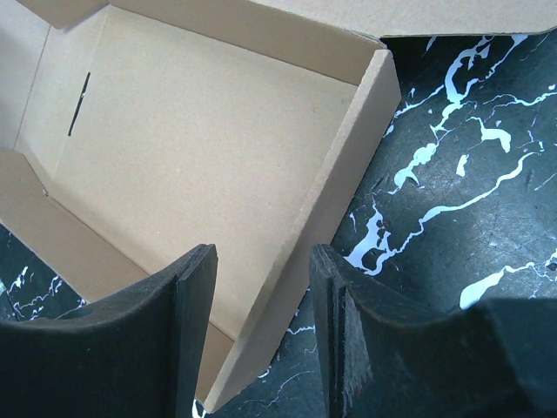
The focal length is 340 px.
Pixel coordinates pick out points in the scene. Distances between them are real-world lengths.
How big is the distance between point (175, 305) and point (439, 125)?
0.522 ft

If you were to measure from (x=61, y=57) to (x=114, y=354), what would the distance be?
1.151ft

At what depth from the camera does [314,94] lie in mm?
209

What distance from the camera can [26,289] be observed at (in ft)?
1.090

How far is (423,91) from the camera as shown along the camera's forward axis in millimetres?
184

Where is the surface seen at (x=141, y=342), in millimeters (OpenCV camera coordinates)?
(-30, 28, 73)

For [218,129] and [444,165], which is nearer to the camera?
[444,165]

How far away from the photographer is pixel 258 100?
22.5cm

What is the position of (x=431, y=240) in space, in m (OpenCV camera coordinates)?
(0.081, 0.015, 0.181)

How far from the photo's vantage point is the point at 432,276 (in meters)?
0.180

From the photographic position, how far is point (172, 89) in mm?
256

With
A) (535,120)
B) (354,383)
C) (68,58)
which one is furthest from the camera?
(68,58)

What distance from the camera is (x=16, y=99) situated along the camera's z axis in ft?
1.122

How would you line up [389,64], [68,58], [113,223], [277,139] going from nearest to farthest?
[389,64] < [277,139] < [113,223] < [68,58]

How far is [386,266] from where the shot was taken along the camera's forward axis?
0.623ft

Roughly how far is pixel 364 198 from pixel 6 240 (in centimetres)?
36.6

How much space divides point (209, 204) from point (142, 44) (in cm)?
14.6

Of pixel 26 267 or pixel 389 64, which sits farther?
pixel 26 267

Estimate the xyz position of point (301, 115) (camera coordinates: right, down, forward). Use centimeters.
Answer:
(1.4, -6.0, 21.2)

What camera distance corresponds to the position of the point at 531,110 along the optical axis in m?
0.163

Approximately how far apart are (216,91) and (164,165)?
67 millimetres

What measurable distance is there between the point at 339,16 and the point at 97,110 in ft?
0.761

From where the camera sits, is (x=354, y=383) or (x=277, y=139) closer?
(x=354, y=383)
